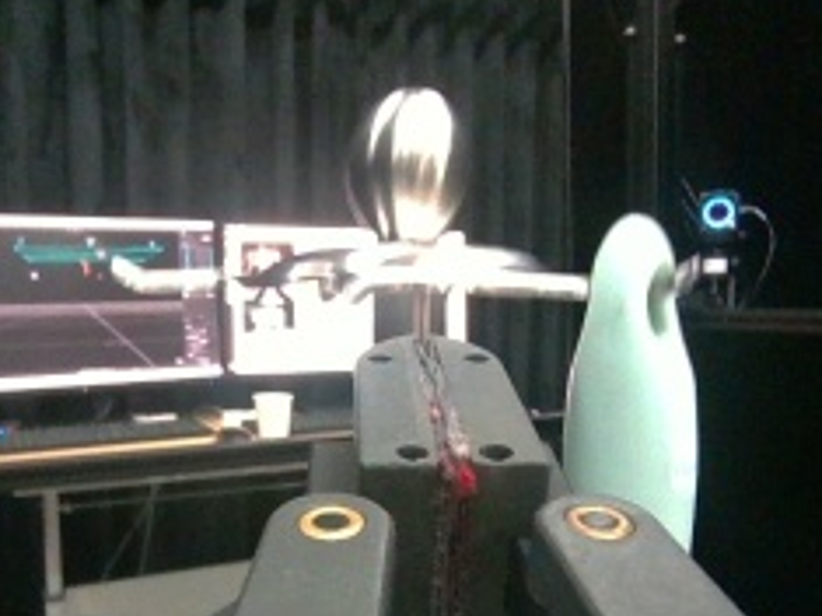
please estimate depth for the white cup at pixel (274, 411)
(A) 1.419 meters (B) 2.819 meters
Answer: A
